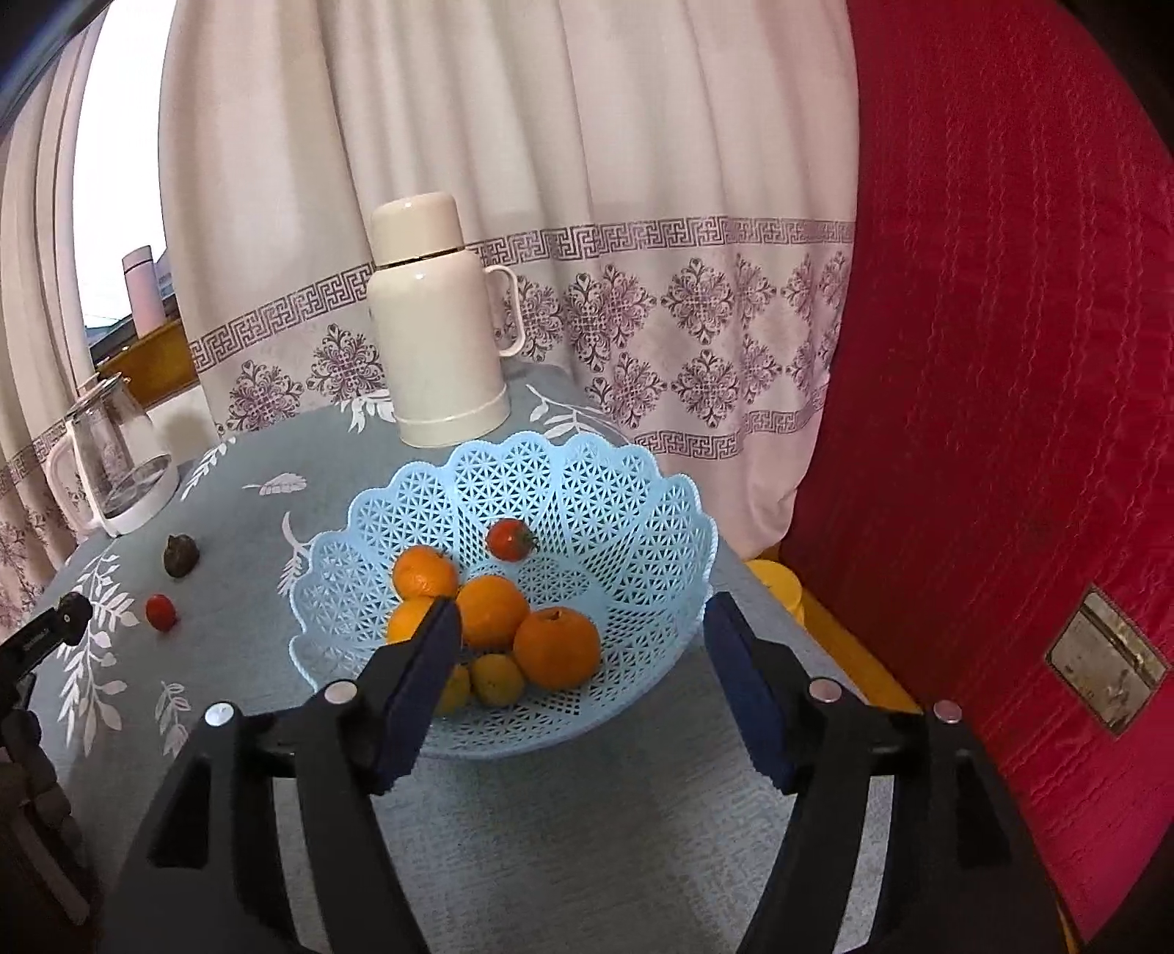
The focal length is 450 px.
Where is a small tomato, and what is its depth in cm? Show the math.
Location: (509, 540)
Edge pixels: (486, 540), (534, 540)
Size in pixels = 534 − 486 = 48 px
Actual size ≈ 3.0 cm
Depth = focal length × actual size / size in pixels = 450 × 3.0 / 48 = 28.1 cm
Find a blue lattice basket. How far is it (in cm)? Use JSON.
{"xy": [630, 499], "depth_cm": 26.5}
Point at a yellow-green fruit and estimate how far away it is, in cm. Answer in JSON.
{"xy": [497, 679], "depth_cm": 18.2}
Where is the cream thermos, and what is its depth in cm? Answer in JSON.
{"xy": [437, 330], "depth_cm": 38.3}
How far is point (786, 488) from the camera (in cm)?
100.5
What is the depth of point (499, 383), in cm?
45.0
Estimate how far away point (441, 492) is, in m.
0.29
